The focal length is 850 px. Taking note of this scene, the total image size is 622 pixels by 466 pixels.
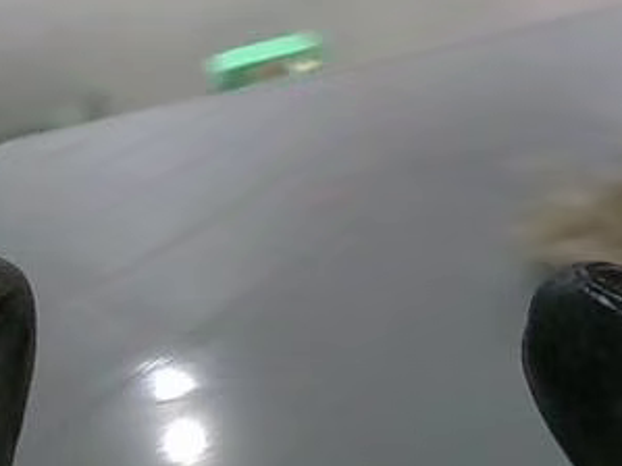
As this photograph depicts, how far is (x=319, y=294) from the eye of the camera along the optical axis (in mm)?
463

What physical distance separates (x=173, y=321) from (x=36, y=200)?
1.284 feet

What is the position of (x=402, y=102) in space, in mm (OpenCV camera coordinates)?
(89, -130, 858)

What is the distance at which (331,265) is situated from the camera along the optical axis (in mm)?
493

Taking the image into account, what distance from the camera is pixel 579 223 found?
1.249 ft

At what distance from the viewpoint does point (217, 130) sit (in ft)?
2.89

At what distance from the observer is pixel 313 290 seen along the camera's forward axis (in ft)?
1.53

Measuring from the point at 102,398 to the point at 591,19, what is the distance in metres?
0.75

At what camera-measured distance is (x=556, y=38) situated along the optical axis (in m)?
0.93

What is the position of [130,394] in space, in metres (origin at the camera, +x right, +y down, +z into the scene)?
(-0.090, 0.080, 0.410)

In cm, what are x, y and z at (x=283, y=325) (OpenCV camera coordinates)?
(-1.5, 4.8, 44.1)

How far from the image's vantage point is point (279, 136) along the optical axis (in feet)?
2.76

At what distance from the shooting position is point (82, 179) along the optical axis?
827 mm

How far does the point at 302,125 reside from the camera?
856 mm
